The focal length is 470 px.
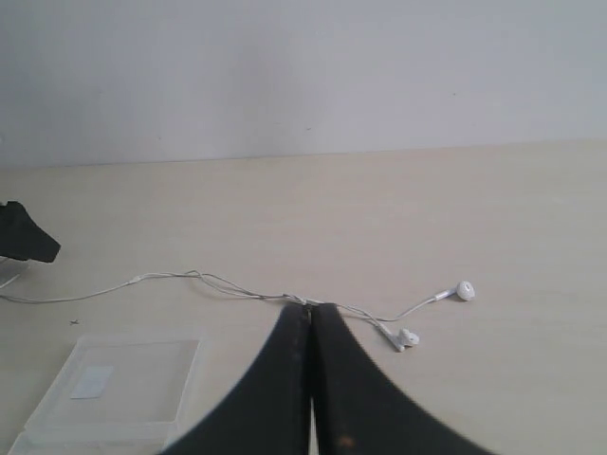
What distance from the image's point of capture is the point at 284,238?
53.4cm

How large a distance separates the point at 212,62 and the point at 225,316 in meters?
0.404

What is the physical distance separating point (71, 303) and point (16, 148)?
0.479m

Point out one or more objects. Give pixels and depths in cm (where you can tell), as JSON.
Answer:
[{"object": "case", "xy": [123, 384], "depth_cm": 37.2}, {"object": "cable", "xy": [171, 277]}]

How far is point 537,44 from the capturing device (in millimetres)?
607

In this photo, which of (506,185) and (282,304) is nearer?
(282,304)

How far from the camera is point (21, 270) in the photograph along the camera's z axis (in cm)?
53.6

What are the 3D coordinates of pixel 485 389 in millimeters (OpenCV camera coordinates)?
(129, 127, 333)

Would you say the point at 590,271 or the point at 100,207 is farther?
the point at 100,207

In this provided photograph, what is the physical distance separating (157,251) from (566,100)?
1.874 ft

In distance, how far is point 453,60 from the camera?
632mm

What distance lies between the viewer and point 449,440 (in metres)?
0.062

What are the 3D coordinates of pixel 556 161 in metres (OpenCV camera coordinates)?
(0.338, -0.063, 0.627)

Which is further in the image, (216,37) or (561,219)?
(216,37)

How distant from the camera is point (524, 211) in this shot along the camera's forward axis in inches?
20.81

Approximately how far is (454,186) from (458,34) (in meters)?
0.199

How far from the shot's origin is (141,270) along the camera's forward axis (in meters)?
0.509

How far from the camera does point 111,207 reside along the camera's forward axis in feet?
2.147
